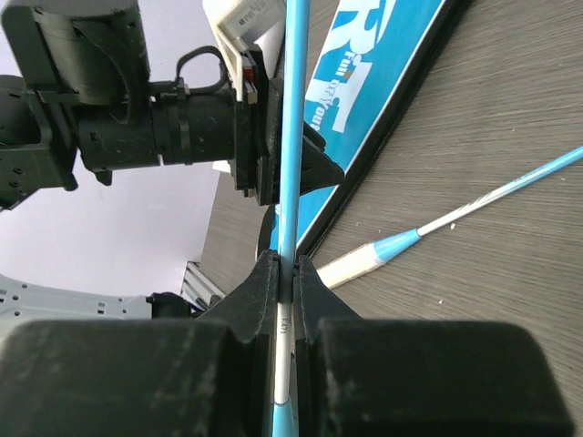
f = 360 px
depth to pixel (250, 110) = 26.0 cm.
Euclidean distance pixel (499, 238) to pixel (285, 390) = 20.3 cm.
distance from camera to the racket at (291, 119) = 11.2 cm.
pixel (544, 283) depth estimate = 22.8 cm.
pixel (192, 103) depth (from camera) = 25.5 cm.
